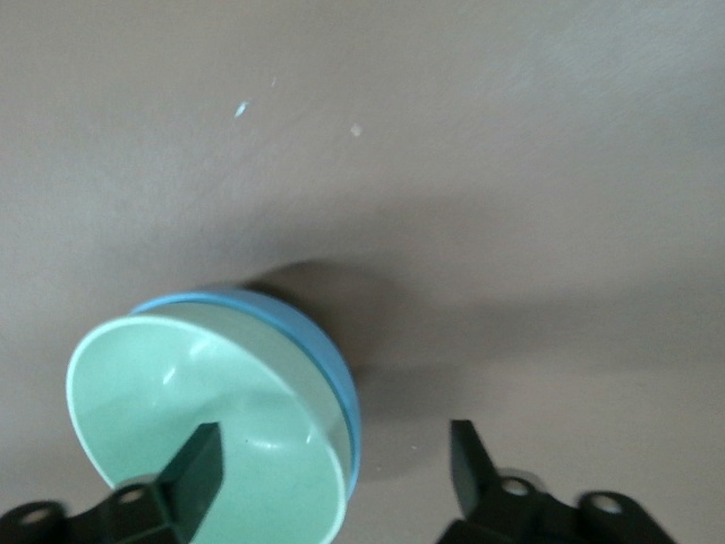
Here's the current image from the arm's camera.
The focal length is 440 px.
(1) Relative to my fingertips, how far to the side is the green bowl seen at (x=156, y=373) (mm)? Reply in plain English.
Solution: The lateral move that lines the hand up with the green bowl seen at (x=156, y=373) is 99 mm left.
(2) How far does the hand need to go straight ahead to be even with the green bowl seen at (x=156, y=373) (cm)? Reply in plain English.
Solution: Counting only the direction the gripper points, the green bowl seen at (x=156, y=373) is ahead of the jaw tips by 6.9 cm.
